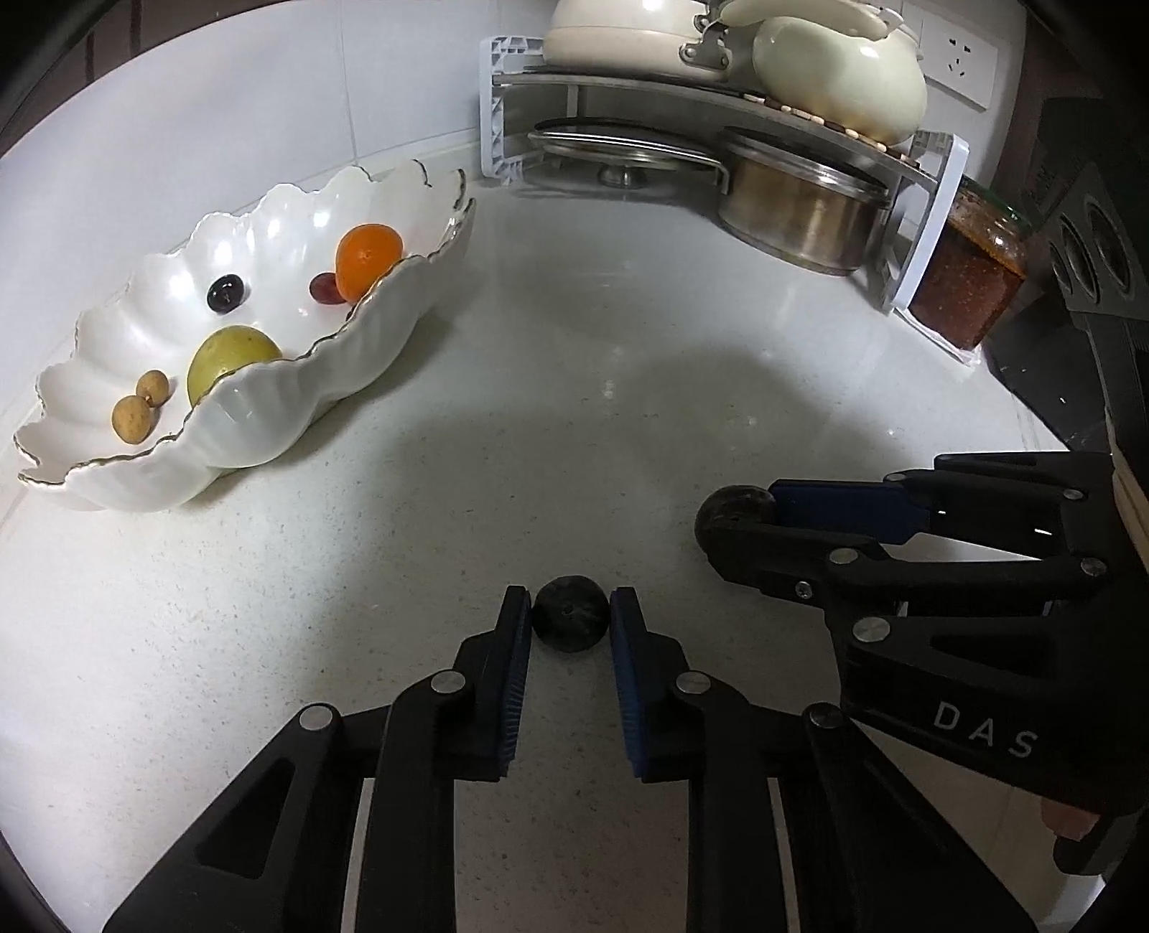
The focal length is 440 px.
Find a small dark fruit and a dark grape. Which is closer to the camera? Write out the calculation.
Small dark fruit: at (571, 623), depth ≈ 11.8 cm
Dark grape: at (226, 293), depth ≈ 21.3 cm
Depths: 11.8 < 21.3
Closer to the camera: small dark fruit
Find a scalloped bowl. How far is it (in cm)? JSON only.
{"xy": [287, 424], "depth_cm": 12.7}
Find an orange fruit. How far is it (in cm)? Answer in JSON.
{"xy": [368, 260], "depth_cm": 18.8}
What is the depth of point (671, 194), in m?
0.393
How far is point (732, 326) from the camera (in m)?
0.233
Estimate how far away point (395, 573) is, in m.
0.138
